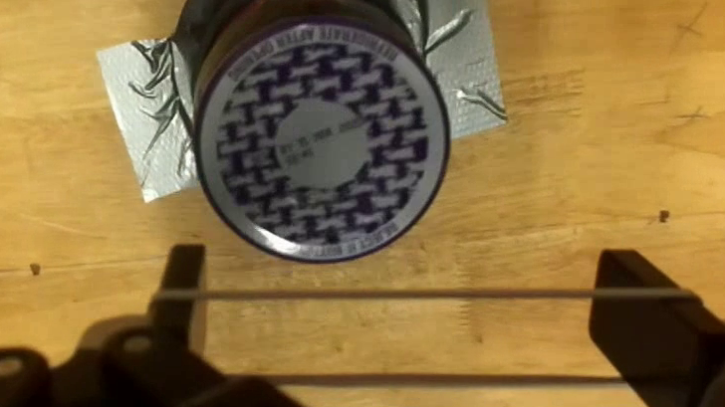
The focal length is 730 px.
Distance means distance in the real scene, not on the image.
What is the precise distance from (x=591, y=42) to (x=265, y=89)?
198 millimetres

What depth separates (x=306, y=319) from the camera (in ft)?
1.169

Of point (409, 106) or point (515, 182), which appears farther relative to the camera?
point (515, 182)

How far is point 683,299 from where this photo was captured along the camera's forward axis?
0.464 ft

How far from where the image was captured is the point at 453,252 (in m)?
0.352

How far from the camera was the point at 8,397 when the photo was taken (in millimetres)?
96

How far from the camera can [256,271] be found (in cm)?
34.3

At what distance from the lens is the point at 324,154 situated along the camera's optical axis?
17.6cm

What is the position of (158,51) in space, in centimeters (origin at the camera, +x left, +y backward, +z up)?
(8.6, -29.8, 6.4)

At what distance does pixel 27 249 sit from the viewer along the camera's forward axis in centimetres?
32.7

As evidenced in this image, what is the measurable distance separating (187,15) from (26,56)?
7.3 centimetres

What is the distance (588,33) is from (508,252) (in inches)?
4.10

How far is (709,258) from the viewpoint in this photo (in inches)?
14.48

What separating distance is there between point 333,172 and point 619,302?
68 mm

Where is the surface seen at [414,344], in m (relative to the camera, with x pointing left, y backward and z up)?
(-0.025, -0.368, -0.069)

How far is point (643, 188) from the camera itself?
350 mm

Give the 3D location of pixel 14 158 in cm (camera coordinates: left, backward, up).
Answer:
(15.5, -31.0, 2.0)

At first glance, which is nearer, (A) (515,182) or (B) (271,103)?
(B) (271,103)

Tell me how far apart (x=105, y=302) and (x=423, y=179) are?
0.217 m

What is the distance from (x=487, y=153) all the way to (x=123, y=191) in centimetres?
16.4

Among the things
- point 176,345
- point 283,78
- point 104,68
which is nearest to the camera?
point 176,345

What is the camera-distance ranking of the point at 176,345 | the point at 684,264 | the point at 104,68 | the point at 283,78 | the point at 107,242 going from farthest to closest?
1. the point at 684,264
2. the point at 107,242
3. the point at 104,68
4. the point at 283,78
5. the point at 176,345
